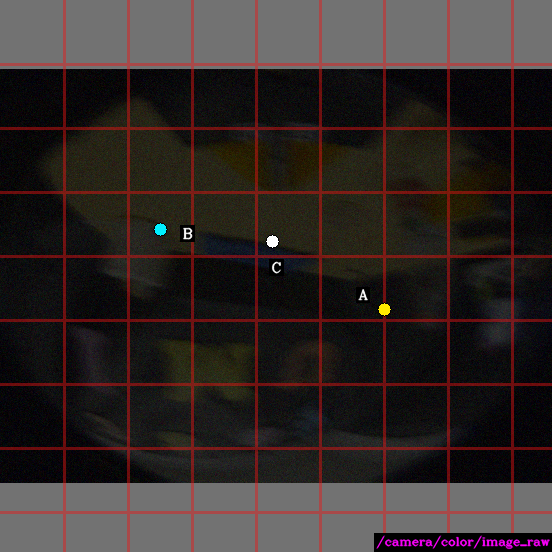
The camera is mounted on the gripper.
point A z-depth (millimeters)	1091
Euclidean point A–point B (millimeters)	1290
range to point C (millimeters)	518
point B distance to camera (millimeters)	448
